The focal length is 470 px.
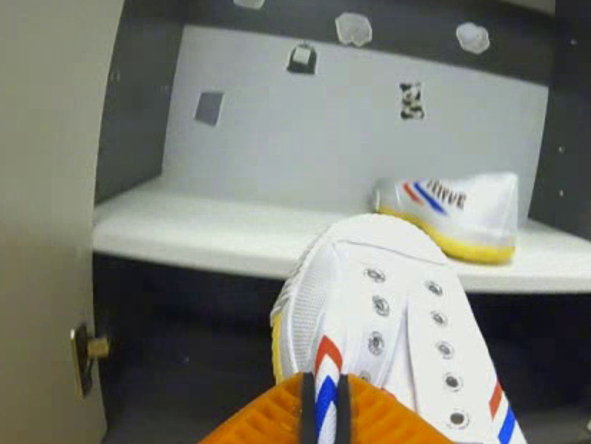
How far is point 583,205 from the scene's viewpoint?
436 mm

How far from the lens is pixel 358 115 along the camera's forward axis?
529mm

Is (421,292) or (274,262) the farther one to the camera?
(274,262)

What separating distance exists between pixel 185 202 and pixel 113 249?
0.533 ft

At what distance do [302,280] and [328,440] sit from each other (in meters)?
0.077

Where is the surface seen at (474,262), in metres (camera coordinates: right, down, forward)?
(0.125, 0.035, 0.305)

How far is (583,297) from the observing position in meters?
0.408

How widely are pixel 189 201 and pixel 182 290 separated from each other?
158mm

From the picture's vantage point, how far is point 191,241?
11.29 inches

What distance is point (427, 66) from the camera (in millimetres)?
514

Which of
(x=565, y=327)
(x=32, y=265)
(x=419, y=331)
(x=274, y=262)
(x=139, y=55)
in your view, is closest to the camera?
(x=419, y=331)

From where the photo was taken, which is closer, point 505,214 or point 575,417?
point 505,214

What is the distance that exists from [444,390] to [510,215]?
0.671 feet

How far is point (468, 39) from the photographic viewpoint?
0.504m

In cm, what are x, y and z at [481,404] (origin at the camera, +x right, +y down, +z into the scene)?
(5.8, 6.9, 12.9)

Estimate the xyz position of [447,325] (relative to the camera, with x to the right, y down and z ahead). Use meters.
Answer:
(0.054, 0.044, 0.157)

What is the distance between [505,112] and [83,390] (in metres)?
0.572

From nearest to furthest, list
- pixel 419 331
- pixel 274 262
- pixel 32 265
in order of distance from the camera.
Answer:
1. pixel 419 331
2. pixel 32 265
3. pixel 274 262

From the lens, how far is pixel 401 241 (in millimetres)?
186

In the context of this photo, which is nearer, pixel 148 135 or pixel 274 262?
pixel 274 262

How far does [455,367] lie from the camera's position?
0.466 feet

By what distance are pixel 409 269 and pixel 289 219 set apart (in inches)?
9.90

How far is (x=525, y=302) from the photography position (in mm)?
524
